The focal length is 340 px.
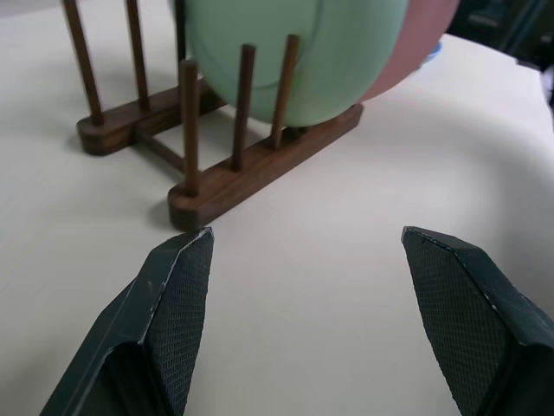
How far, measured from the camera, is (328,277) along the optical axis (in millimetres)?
183

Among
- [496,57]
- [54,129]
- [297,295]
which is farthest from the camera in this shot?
[496,57]

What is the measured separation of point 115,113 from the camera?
0.765 feet

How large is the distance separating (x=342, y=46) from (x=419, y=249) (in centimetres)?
13.9

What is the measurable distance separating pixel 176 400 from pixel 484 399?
60 mm

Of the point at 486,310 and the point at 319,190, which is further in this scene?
the point at 319,190

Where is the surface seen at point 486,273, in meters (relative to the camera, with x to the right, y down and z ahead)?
(0.043, 0.013, 0.069)

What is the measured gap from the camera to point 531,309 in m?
0.062

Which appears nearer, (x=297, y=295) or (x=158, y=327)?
(x=158, y=327)

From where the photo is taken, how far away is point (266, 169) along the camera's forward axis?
0.221 metres

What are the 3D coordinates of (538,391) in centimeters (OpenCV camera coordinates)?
(4.4, 3.0, 5.7)

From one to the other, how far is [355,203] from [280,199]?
2.07 inches

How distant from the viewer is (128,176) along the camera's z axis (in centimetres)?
21.2

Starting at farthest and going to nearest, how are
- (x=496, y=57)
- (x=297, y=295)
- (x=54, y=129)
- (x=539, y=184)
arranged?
(x=496, y=57)
(x=539, y=184)
(x=54, y=129)
(x=297, y=295)

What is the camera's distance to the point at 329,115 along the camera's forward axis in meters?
0.232

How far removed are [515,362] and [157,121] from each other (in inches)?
9.64

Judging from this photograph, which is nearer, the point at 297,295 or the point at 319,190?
the point at 297,295

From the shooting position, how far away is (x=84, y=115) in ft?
0.813

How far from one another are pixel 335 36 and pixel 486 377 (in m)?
0.175

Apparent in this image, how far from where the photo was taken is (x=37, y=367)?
12.9cm

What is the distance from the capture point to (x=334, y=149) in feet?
0.904

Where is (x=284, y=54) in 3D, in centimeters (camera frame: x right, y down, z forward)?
(0.4, -9.2, 20.0)

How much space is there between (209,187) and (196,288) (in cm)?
11.7
